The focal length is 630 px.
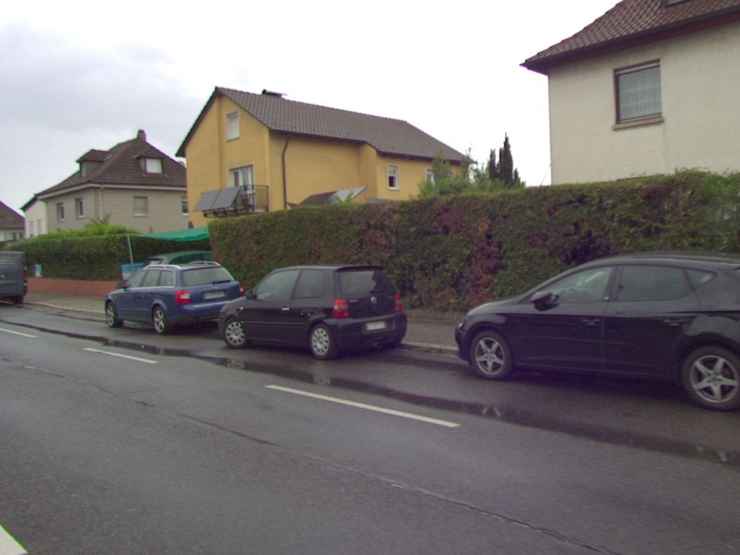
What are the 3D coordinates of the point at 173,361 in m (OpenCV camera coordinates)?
(-3.96, 1.66, 13.54)

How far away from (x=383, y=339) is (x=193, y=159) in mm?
27196

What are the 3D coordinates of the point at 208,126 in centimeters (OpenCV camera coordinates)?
(-808, -745, 3298)

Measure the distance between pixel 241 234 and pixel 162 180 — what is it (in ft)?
101

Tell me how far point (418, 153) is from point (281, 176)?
25.9 ft

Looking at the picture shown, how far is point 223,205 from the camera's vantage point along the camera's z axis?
29.3m

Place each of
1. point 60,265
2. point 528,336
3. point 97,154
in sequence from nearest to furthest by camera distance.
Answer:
point 528,336, point 60,265, point 97,154

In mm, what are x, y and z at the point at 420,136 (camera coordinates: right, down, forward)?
(3119, -8356, 37935)

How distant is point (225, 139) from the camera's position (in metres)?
32.4

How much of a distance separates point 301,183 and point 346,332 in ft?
71.9

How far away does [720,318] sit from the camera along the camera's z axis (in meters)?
5.46

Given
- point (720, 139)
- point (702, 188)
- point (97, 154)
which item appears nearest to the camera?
point (702, 188)

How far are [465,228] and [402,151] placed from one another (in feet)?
70.4

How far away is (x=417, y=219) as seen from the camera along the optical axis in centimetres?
1302

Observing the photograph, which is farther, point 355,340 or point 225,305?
point 225,305

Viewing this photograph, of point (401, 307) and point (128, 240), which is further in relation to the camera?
point (128, 240)

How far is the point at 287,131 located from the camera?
29036 millimetres

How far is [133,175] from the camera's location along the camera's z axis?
148ft

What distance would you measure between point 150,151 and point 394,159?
21.7 metres

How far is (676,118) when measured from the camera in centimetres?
1448

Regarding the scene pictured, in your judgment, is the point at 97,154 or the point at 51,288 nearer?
the point at 51,288

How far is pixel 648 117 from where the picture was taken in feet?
49.4

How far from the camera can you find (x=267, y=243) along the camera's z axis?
17.0m
